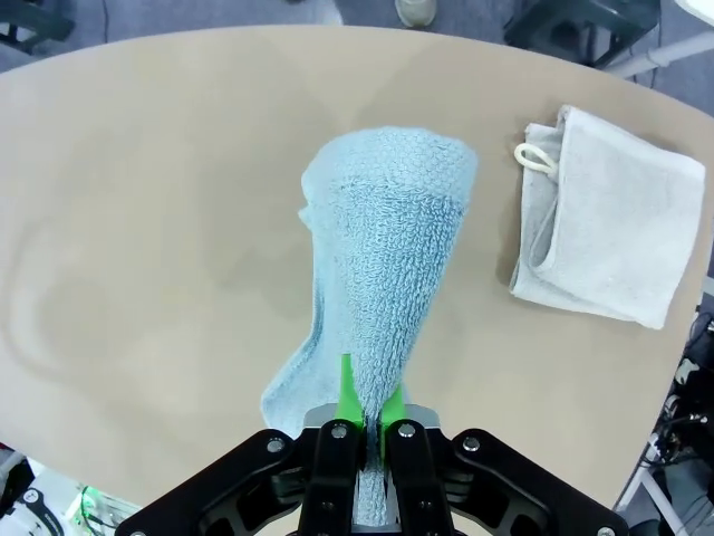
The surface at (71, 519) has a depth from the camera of 579 mm.
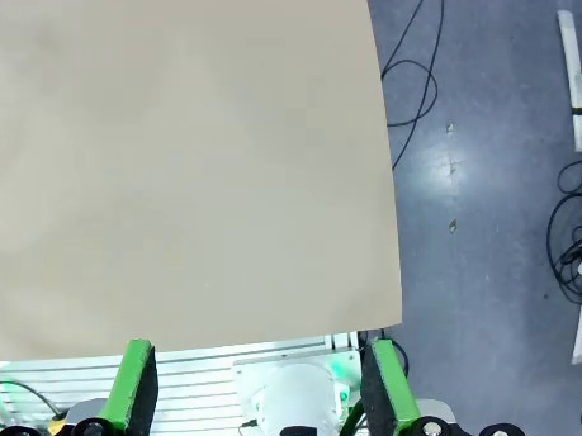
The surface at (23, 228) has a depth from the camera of 617 mm.
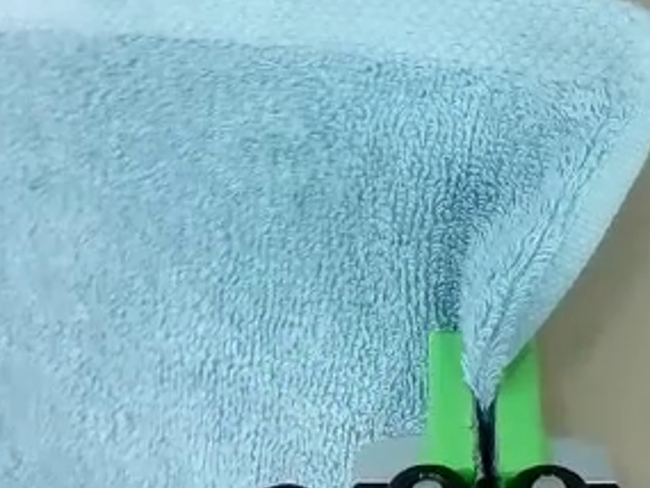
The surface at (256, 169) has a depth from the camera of 160 mm.
